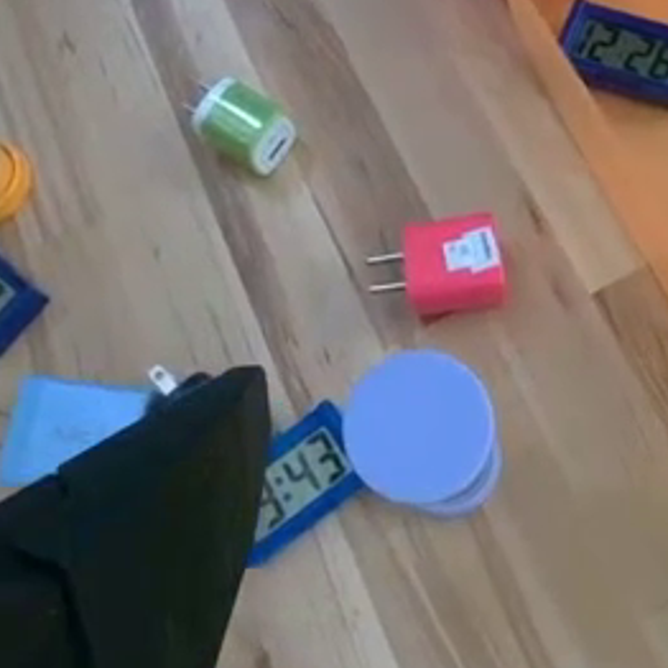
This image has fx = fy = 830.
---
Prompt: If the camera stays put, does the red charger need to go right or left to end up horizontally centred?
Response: left

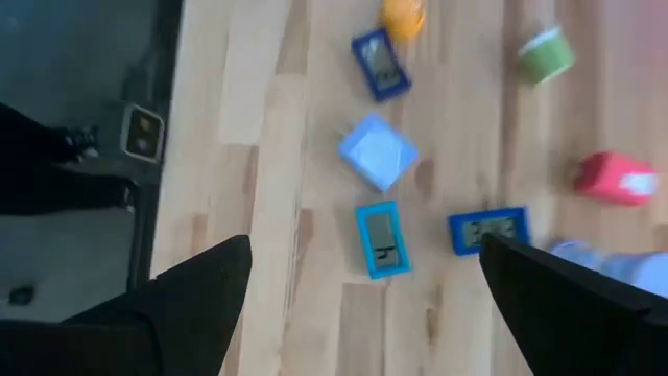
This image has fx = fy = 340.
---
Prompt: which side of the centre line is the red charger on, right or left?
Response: right

